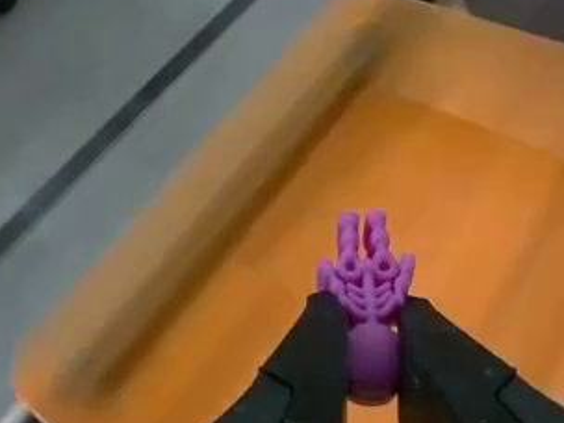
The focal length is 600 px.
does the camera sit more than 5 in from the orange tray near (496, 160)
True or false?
True
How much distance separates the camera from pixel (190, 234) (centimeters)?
Roughly 31.0 cm.
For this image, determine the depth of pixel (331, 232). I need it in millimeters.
Pixel (331, 232) sits about 317 mm away.
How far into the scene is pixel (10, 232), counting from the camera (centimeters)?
159.5 cm.
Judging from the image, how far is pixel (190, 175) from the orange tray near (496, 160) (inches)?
Roughly 6.3 in in a straight line.
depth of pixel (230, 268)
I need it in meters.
0.323 m, roughly.
